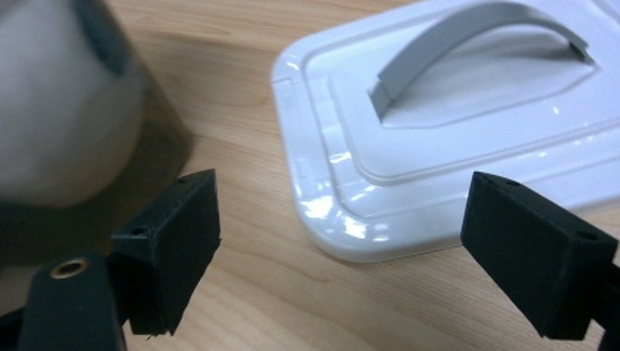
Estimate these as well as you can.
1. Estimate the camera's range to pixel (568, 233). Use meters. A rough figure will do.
I'd say 0.07 m.
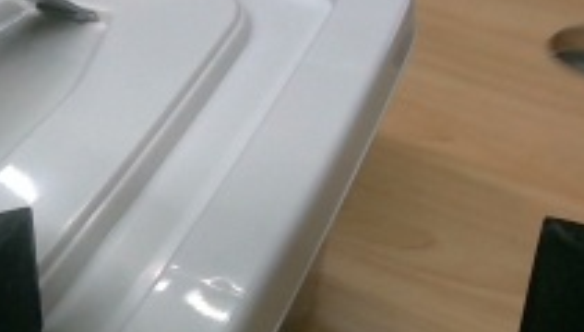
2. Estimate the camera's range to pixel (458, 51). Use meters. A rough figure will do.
I'd say 0.36 m.
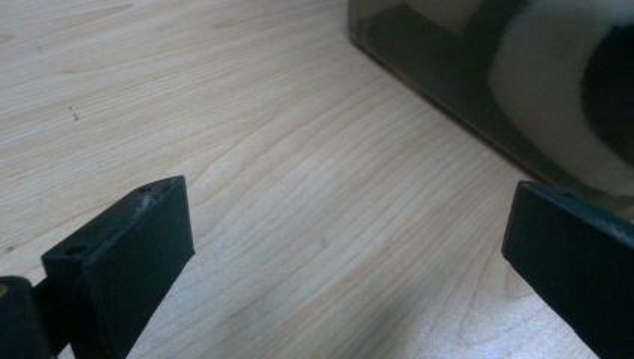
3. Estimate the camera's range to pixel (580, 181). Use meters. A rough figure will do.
I'd say 0.14 m.
